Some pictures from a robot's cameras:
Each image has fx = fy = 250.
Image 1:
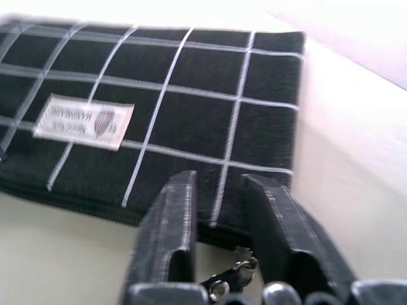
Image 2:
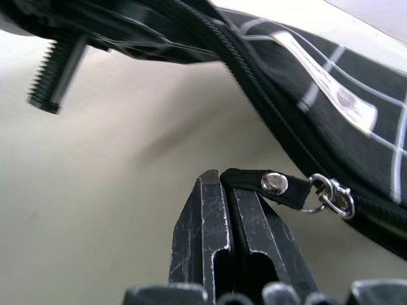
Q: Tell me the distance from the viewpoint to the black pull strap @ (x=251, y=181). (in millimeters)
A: approx. 77 mm
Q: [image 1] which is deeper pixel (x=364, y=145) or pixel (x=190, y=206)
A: pixel (x=364, y=145)
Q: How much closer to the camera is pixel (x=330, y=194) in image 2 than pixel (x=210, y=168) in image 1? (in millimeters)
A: 29 mm
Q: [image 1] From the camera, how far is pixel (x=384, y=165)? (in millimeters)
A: approx. 119 mm
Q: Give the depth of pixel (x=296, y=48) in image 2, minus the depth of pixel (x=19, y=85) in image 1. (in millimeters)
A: -25 mm
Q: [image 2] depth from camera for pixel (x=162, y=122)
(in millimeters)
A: approx. 181 mm
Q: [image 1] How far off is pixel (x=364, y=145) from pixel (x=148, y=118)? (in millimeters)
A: approx. 107 mm
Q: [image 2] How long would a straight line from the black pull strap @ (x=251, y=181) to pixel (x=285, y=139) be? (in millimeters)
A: approx. 23 mm
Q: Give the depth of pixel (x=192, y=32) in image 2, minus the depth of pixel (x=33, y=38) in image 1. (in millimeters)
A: -55 mm
